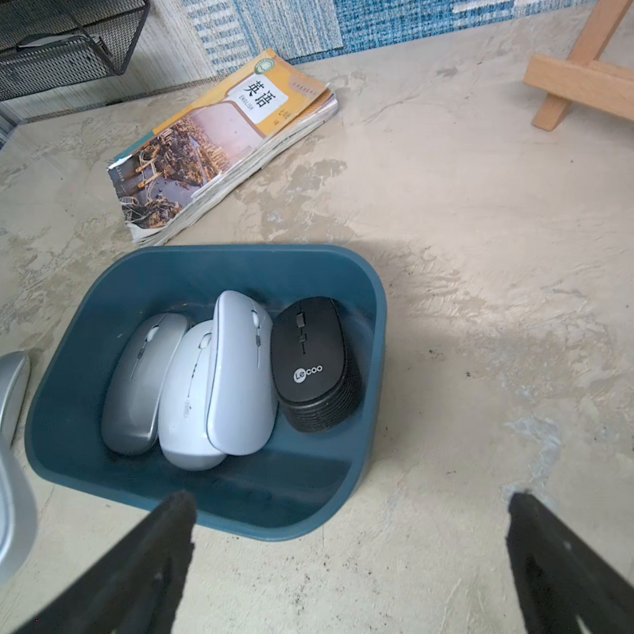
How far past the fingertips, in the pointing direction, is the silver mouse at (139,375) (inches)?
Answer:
It's 6.8 in.
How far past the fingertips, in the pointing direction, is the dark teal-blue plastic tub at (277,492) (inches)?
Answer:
It's 4.2 in.
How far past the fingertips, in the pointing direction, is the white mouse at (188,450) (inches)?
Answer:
It's 4.7 in.
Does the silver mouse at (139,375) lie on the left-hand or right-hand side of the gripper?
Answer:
It's left for the silver mouse at (139,375).
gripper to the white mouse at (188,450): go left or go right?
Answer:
Hmm, left.
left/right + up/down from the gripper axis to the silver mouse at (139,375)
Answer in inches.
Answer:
The alignment correction needed for the silver mouse at (139,375) in the tool frame is 6.8 in to the left and 3.2 in down.
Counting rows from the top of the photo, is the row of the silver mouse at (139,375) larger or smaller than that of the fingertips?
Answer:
The row number is smaller for the silver mouse at (139,375).
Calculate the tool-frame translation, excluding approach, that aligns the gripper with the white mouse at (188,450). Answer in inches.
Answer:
The in-plane displacement from the gripper axis to the white mouse at (188,450) amounts to 4.5 in to the left and 4.1 in down.
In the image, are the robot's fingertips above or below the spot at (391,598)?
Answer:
In the image, the robot's fingertips are above the spot at (391,598).
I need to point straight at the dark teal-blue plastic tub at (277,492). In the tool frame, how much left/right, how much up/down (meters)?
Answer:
It's 0.052 m to the left and 0.124 m down in the gripper's frame.
